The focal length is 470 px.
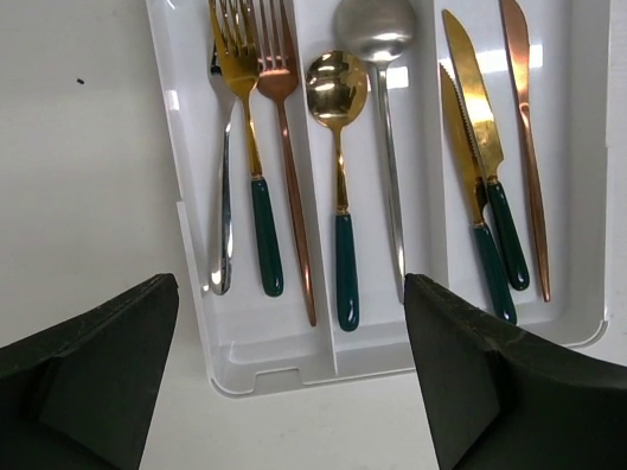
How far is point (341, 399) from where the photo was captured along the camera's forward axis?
1.166ft

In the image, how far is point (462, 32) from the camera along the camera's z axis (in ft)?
0.970

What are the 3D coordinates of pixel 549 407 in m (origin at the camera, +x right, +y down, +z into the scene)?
(0.031, 0.023, 0.061)

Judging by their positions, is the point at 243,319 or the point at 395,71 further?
the point at 243,319

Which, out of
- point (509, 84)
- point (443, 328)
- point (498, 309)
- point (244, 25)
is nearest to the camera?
point (443, 328)

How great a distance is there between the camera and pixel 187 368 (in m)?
0.339

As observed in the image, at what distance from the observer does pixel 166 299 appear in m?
0.140

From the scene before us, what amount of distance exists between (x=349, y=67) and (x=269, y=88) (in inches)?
2.00

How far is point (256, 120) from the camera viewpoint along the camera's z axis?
0.977 feet

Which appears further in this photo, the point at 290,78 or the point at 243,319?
the point at 243,319

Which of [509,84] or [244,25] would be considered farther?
[509,84]

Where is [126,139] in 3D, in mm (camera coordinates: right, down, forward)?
(-122, -62, 298)

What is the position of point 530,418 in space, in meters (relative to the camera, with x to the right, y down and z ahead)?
(0.031, 0.026, 0.066)

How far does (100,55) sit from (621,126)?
353 mm

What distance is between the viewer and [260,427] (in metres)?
0.355

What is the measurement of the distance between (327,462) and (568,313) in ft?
0.709

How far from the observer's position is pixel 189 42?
0.930 ft

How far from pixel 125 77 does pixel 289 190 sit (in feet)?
0.414

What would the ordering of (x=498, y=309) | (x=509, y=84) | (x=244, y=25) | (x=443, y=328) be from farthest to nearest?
(x=498, y=309) > (x=509, y=84) > (x=244, y=25) > (x=443, y=328)

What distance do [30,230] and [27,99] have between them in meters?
0.086

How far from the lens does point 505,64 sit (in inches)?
11.97

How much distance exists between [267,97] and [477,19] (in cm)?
14.3

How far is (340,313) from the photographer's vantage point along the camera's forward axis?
32.4 centimetres
